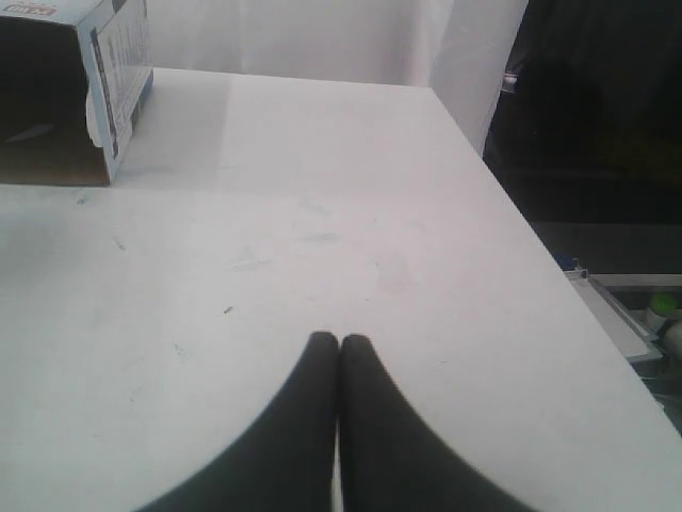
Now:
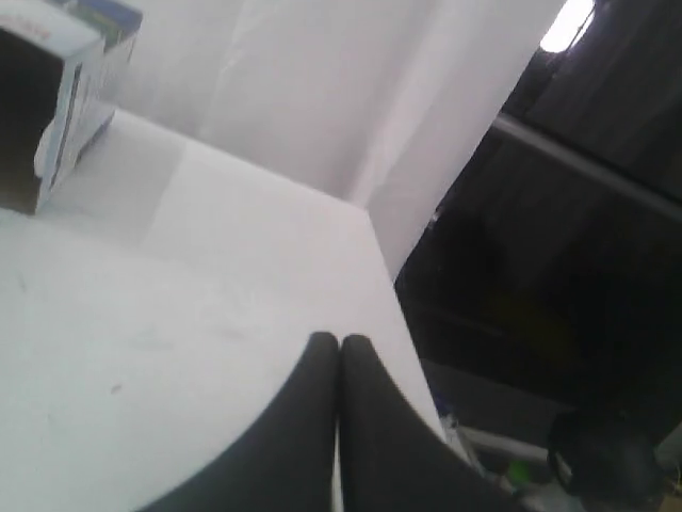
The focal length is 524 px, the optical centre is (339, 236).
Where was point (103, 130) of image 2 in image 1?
[148, 91]
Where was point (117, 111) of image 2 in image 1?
[155, 69]
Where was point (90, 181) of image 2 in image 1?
[152, 142]
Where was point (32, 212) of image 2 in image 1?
[108, 182]
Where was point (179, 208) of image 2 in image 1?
[240, 141]
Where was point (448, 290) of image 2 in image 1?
[548, 148]
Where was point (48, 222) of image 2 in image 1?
[126, 187]
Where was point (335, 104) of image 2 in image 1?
out of view
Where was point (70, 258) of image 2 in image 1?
[154, 213]
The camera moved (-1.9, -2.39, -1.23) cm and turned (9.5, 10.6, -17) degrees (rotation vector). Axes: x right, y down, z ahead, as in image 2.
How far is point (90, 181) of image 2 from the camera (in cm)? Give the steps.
Match in image 1: (152, 142)
Lens distortion: small
Without the rotation = (152, 142) rotated by (-9.5, -10.6, 17) degrees = (68, 157)
Parallax in y = 157 − 181 = -24 px
Pixels from centre = 157 − 236 = -79 px
Depth = (focal length × move down − pixels from centre × move ahead) / parallax = (524 × (-2.39) − (-79) × (-1.23)) / (-24) = (-1252.36 − 97.17) / (-24) = -1349.53 / (-24) = 56.2 cm
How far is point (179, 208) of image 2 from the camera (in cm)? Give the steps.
Match in image 1: (240, 141)
Lens distortion: small
Without the rotation = (240, 141) rotated by (-9.5, -10.6, 17) degrees = (160, 186)
Parallax in y = 186 − 208 = -22 px
Pixels from centre = 186 − 236 = -50 px
Depth = (focal length × move down − pixels from centre × move ahead) / parallax = (524 × (-2.39) − (-50) × (-1.23)) / (-22) = (-1252.36 − 61.5) / (-22) = -1313.86 / (-22) = 59.7 cm
